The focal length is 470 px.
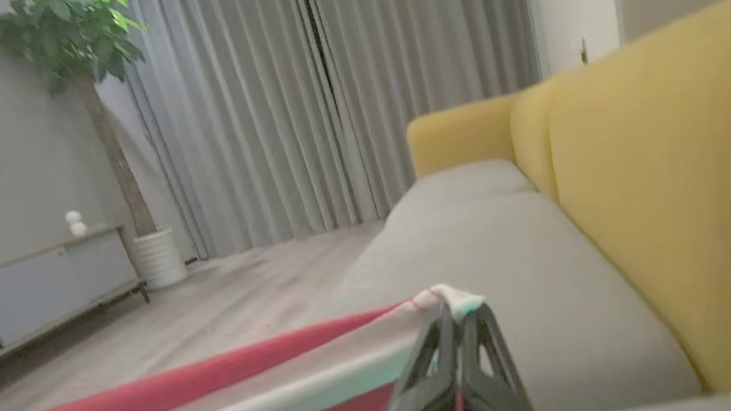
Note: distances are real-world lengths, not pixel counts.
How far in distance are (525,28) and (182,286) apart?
2861mm

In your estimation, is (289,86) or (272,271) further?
(289,86)

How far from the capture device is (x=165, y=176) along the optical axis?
4.056 m

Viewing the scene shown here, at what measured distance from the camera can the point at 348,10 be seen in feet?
11.726

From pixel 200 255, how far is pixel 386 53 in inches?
85.02

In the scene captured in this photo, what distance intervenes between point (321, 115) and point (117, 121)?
1.375 m

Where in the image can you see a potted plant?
(71,29)

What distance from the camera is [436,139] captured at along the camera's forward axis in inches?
107.60

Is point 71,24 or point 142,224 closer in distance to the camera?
point 71,24

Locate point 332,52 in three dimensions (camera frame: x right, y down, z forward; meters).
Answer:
(-0.212, -1.065, 3.645)

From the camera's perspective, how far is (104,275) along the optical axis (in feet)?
9.161

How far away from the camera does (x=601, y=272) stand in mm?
659

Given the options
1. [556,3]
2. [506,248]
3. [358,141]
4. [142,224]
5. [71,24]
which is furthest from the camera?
[358,141]

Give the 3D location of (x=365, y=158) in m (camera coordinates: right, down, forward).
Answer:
(0.008, -0.345, 3.710)

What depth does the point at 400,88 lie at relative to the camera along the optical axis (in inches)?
140.88

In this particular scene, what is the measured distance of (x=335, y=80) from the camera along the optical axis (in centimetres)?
367.0

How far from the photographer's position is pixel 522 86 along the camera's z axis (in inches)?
133.67

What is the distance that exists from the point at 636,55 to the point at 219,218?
3.695 m
